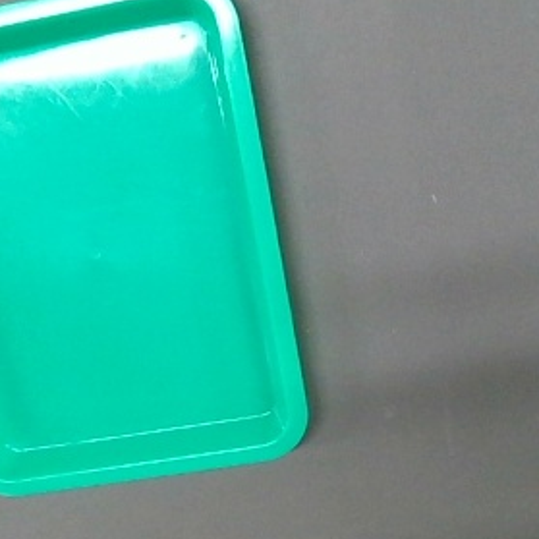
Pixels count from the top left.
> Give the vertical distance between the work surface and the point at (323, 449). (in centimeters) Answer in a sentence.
Its height is 0.0 cm.
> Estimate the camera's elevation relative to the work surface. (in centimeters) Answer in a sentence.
The camera is at 52.5 cm.
